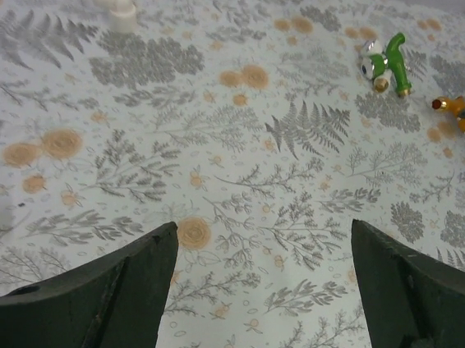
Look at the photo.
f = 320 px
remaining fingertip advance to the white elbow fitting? 37 centimeters
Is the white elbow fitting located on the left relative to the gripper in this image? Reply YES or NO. YES
